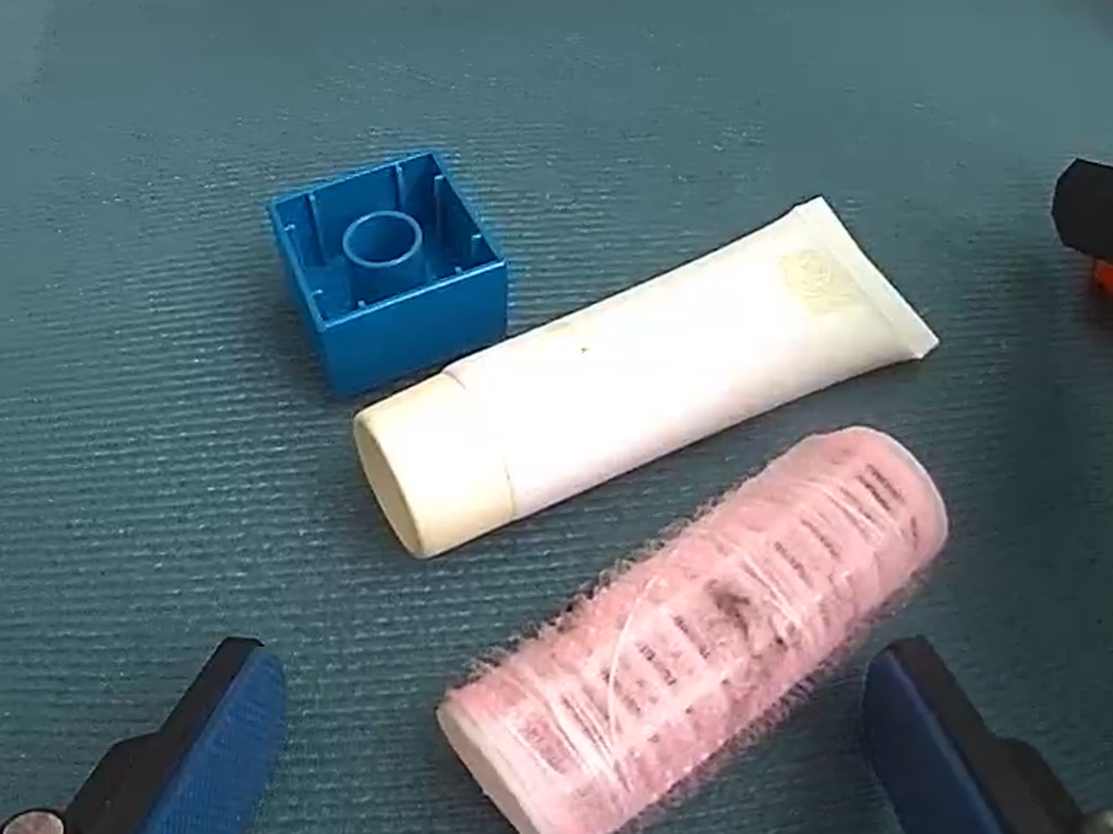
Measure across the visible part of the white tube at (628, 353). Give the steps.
True size ≈ 2.5 cm
Edge pixels: (606, 298), (669, 454)
Apparent size = √((669 − 606)² + (454 − 298)²) = 168 px
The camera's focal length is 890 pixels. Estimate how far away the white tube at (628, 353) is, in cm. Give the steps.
Depth = focal length × true size ÷ apparent size = 890 × 2.5 ÷ 168 = 13.2 cm
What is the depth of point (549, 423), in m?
0.12
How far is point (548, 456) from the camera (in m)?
0.12
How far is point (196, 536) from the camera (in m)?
0.13
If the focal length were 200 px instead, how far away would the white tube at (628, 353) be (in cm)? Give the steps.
Depth = focal length × true size ÷ apparent size = 200 × 2.5 ÷ 168 = 3.0 cm
